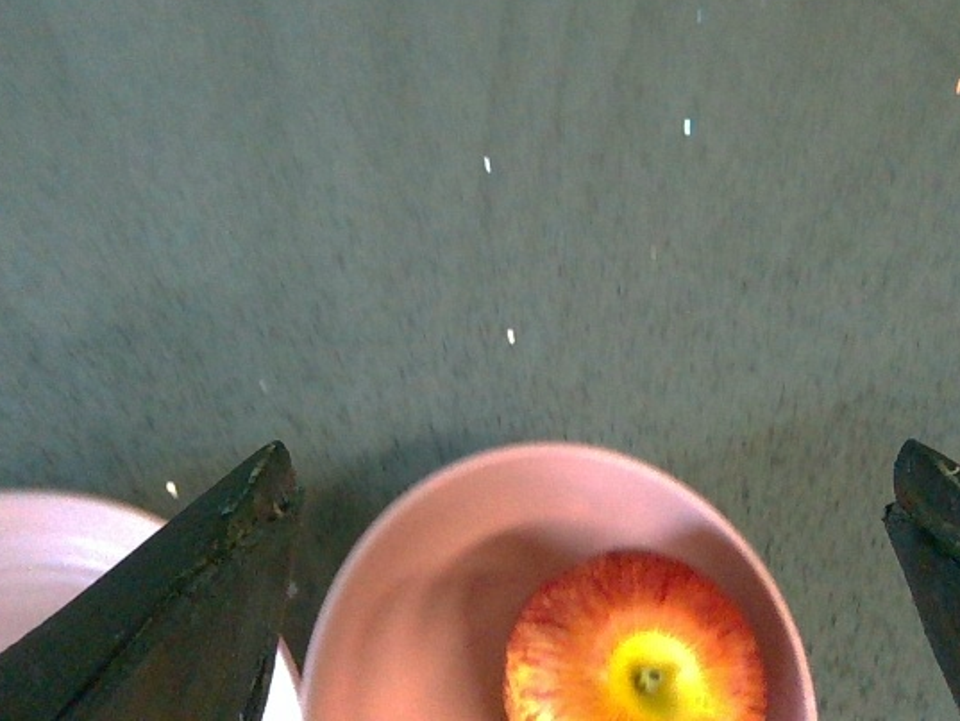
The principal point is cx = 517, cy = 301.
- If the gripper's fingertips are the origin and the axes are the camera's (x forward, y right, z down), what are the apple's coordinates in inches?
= (3.2, 0.8, 2.5)
